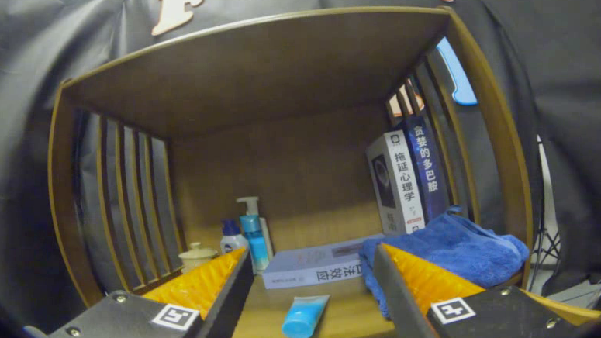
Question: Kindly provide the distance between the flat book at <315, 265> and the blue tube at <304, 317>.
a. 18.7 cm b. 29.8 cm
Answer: a. 18.7 cm

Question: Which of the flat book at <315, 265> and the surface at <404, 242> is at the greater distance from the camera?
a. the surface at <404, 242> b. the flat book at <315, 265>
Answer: b. the flat book at <315, 265>

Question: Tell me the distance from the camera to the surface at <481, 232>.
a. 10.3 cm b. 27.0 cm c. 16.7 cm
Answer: b. 27.0 cm

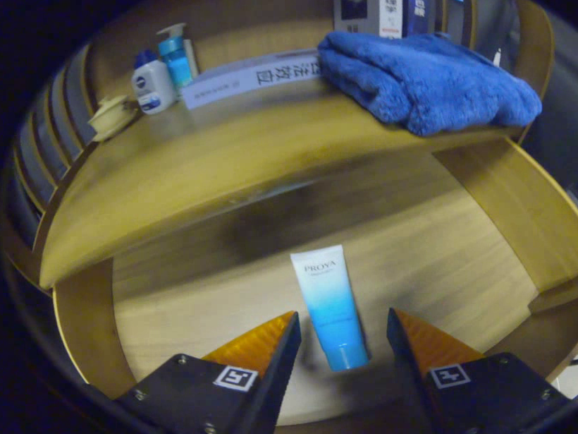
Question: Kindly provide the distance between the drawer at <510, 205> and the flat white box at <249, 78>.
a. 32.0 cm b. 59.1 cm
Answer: a. 32.0 cm

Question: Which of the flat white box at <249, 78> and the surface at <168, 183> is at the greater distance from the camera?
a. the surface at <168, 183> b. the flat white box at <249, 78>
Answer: b. the flat white box at <249, 78>

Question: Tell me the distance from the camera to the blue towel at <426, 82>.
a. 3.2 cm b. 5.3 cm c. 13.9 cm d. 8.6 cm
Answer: d. 8.6 cm

